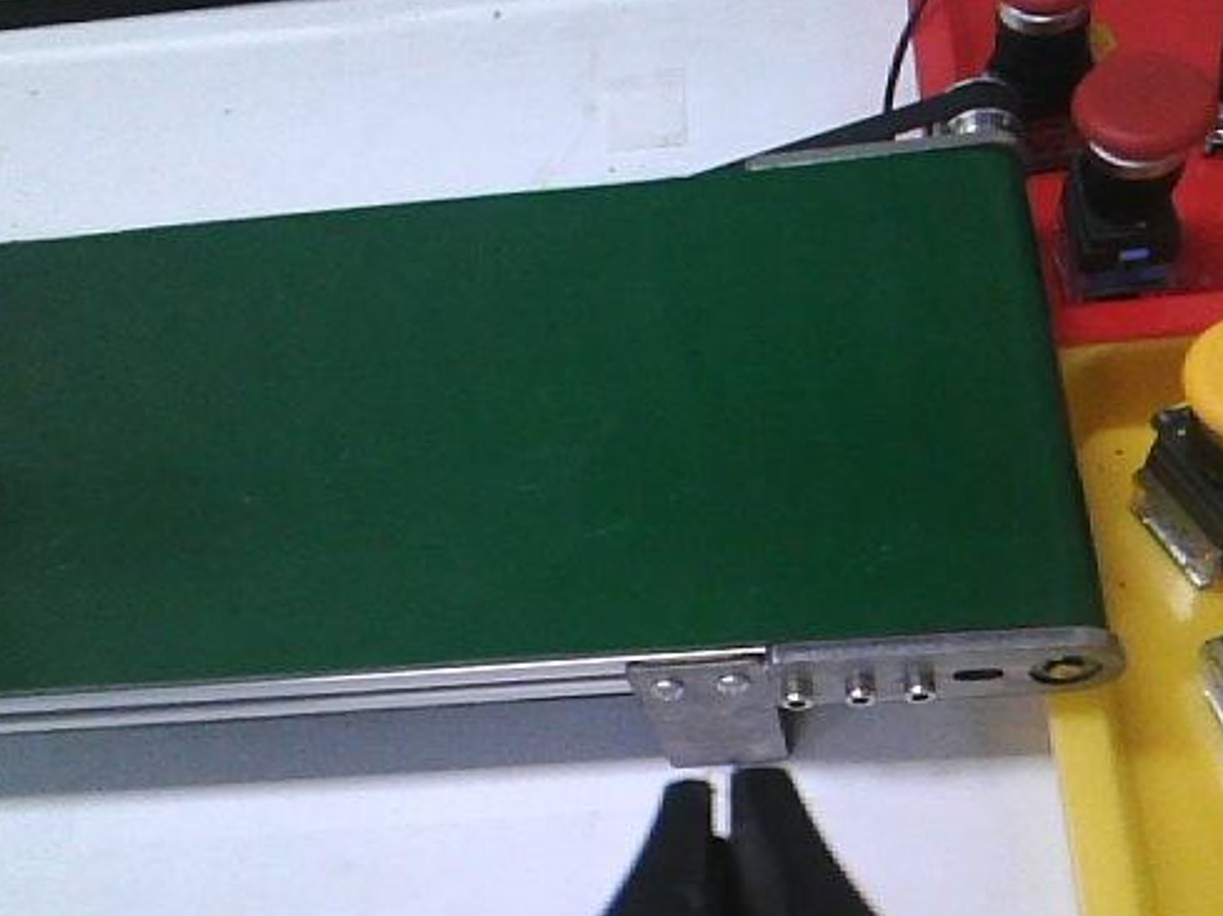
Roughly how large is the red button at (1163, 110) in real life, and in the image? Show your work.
Real size ≈ 3.7 cm
Opposite edges: (1077, 93), (1214, 121)
Size in the image = √((1214 − 1077)² + (121 − 93)²) = 140 px
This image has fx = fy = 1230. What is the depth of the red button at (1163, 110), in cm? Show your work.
Depth = focal length × real size ÷ size in the image = 1230 × 3.7 ÷ 140 = 32.5 cm
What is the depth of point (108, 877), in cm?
35.5
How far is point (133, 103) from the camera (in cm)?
51.1
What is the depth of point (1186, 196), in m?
0.42
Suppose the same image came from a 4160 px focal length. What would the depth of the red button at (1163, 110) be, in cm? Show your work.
Depth = focal length × real size ÷ size in the image = 4160 × 3.7 ÷ 140 = 109.9 cm
